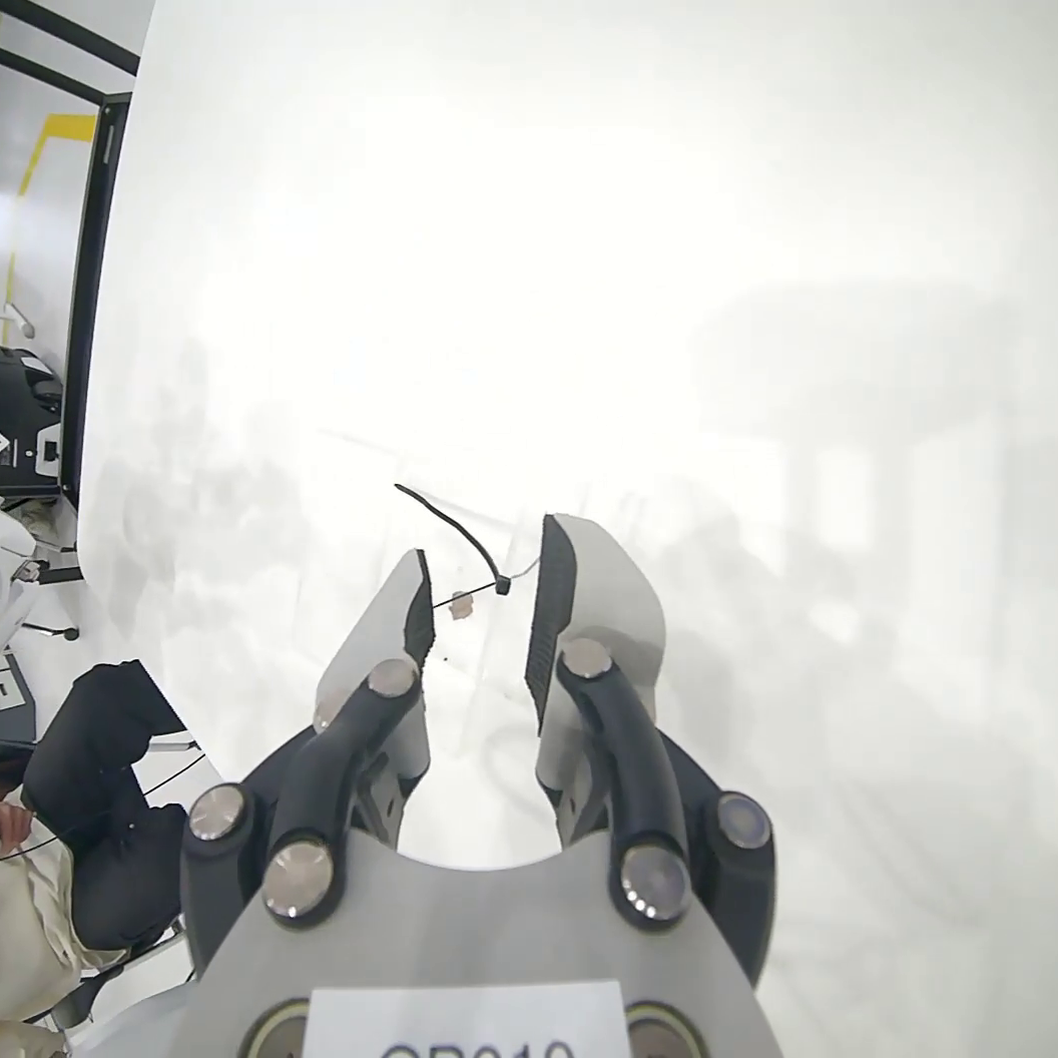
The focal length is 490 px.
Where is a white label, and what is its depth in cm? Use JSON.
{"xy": [578, 1019], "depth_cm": 4.7}
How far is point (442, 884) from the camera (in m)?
0.059
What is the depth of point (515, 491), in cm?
19.0
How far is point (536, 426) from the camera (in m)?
0.182
